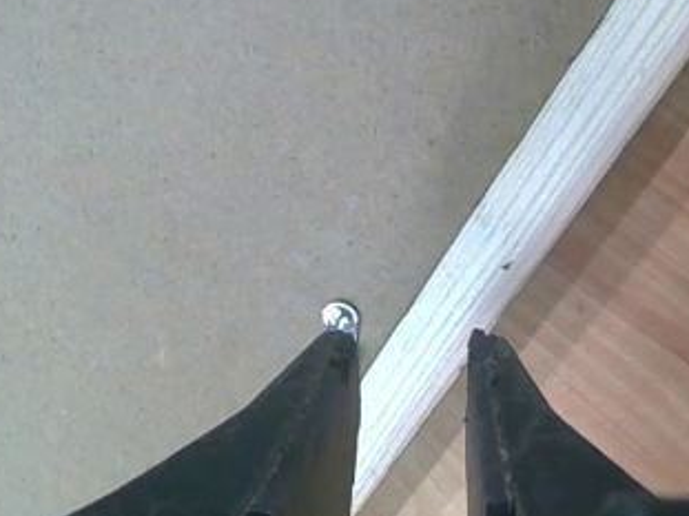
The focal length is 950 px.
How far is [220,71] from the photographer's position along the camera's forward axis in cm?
19.4

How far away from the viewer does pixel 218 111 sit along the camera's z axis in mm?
197

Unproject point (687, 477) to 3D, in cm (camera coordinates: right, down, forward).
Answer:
(7.0, 4.5, 18.7)

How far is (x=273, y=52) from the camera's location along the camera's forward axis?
188 mm

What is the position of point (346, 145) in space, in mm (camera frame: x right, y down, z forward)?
(1, -22, 187)

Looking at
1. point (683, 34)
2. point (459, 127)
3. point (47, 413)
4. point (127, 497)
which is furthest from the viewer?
point (47, 413)

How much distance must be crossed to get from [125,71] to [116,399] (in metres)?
0.080

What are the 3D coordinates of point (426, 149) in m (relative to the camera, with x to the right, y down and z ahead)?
(0.016, -0.021, 0.181)

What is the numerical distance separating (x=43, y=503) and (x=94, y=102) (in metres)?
0.112

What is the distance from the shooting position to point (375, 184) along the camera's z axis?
0.188 metres

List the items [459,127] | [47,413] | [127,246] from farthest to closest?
1. [47,413]
2. [127,246]
3. [459,127]

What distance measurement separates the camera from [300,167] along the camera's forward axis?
19.4 centimetres

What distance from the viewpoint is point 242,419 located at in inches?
4.26

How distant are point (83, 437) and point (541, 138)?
14.3cm

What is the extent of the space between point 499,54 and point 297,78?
4.1cm

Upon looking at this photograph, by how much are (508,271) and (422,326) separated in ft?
0.069

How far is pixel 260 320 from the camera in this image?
0.209 m

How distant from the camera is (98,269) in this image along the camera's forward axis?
224mm

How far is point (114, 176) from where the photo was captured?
0.213 m

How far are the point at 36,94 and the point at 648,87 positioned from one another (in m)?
0.133

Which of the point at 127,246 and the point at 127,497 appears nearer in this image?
the point at 127,497

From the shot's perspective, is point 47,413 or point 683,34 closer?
point 683,34
